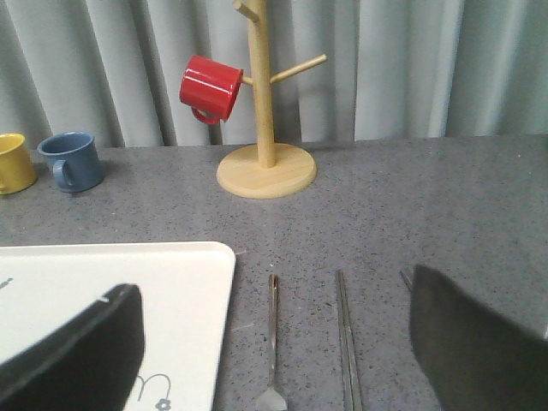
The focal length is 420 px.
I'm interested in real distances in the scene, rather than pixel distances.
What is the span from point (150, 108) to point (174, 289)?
386 mm

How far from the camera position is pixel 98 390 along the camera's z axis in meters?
0.09

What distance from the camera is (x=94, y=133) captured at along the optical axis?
73.9 cm

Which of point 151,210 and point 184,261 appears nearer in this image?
point 184,261

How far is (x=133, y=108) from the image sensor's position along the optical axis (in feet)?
2.31

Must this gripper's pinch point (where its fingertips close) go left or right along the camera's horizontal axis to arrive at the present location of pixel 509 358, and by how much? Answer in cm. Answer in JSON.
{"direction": "right", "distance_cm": 3.8}

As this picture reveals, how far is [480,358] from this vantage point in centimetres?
8.2

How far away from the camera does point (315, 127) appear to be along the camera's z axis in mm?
706

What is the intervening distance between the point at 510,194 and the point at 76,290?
531 mm

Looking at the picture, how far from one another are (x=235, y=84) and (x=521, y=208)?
15.28 inches

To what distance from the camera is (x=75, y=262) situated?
0.48 meters

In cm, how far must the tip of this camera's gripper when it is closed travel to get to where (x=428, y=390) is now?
27.6

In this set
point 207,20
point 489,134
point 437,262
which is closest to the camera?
point 437,262

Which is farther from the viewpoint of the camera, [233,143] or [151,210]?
[233,143]

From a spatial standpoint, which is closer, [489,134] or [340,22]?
[340,22]

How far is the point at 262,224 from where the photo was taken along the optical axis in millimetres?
526

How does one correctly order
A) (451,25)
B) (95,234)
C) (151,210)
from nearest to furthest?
(95,234), (151,210), (451,25)

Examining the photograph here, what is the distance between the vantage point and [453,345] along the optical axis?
0.304 feet

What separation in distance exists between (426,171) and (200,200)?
32.5 cm

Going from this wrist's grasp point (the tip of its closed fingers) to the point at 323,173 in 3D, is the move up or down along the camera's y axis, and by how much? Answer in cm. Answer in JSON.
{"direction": "up", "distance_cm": 6.5}

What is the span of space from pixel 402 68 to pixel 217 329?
1.567 feet

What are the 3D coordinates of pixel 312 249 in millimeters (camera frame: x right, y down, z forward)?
(47, 62, 481)

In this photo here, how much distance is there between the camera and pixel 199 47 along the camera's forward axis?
67.5cm

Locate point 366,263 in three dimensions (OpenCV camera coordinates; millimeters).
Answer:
(103, 73, 457)

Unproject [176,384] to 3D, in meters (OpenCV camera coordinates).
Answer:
(-0.078, 0.155, 0.349)

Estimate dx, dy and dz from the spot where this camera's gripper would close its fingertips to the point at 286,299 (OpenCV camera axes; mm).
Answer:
(12, 72, 305)

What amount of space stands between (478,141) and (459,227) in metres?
0.24
